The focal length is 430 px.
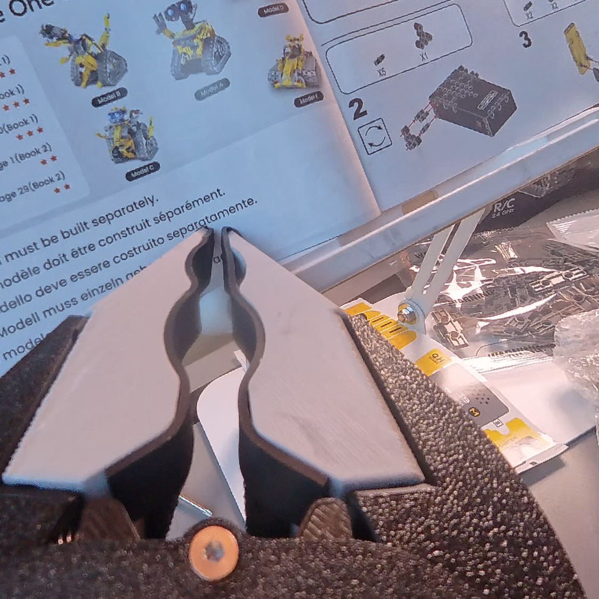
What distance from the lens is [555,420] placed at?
285 mm

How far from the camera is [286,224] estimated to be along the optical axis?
151 millimetres

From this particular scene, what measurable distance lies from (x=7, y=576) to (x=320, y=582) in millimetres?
36

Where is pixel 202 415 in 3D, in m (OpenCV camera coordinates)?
(-0.076, 0.085, 0.316)

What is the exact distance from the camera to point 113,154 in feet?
0.424

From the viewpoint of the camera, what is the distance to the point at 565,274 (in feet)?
1.214

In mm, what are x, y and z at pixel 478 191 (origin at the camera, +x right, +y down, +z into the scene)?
(67, -43, 181)

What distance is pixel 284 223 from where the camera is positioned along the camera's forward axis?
151mm

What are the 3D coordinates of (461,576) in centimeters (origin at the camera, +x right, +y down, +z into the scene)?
(1.9, 3.4, 6.0)

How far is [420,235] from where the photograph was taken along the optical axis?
0.558 ft

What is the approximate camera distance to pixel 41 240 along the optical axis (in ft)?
0.402

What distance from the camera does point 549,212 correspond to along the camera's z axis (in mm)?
485

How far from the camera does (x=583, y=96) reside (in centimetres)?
22.2
